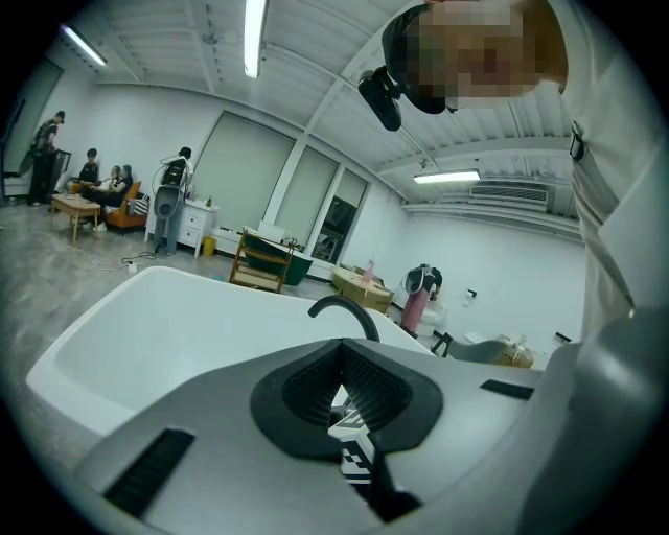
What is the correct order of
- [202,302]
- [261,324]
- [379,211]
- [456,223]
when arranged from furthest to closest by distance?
[379,211] → [456,223] → [261,324] → [202,302]

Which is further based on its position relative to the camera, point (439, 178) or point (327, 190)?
point (327, 190)

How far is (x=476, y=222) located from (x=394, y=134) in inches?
86.73

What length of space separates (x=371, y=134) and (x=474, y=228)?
2.56 meters

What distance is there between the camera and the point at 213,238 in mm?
2192

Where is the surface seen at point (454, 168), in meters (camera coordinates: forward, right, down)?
(2.019, 1.946, -1.608)

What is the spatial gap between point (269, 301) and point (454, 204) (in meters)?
3.49

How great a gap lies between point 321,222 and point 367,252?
52.42 inches

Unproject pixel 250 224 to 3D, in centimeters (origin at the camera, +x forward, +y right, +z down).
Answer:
(261.5, -157.5, -75.2)

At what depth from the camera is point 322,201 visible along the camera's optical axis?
302.7 centimetres

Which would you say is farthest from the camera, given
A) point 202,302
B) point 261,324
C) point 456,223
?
point 456,223

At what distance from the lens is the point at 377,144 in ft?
7.95

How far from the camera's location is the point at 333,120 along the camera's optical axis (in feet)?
7.05

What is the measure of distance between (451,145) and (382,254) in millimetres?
2714

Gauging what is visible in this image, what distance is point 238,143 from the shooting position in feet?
6.66

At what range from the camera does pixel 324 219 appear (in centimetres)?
315.4

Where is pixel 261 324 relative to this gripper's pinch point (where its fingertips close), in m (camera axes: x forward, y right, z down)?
(0.622, -0.390, 0.249)

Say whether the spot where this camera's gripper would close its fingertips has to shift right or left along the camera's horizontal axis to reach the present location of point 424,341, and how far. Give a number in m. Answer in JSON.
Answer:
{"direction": "right", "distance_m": 1.469}

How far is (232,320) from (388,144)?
10.589 feet

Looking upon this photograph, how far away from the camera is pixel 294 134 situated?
2333mm

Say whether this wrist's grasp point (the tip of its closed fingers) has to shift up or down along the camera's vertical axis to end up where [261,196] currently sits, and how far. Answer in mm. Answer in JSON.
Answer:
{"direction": "up", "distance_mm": 1280}

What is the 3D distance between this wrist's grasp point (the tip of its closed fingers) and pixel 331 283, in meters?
3.20

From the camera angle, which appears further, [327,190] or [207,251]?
[327,190]

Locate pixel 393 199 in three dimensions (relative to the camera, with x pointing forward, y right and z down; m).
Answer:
(3.528, 1.367, -1.605)

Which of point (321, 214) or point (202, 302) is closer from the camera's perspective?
point (202, 302)

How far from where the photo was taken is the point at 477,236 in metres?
2.36

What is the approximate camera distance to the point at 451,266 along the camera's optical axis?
106.73 inches
